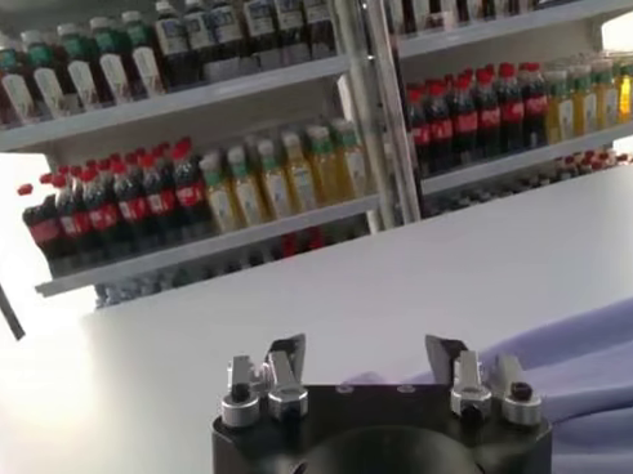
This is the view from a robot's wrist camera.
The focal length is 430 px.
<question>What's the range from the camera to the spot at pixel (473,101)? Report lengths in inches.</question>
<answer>approx. 44.8 inches</answer>
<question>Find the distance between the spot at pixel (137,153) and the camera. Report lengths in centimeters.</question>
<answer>approx. 119.5 centimeters</answer>
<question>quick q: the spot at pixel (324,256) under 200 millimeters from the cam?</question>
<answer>nope</answer>
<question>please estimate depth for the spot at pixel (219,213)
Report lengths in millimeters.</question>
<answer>approx. 1102 millimeters</answer>
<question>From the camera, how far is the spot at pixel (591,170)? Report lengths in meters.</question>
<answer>approx. 1.267 meters</answer>
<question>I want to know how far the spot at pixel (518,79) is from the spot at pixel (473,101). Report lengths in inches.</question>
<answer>approx. 5.4 inches</answer>
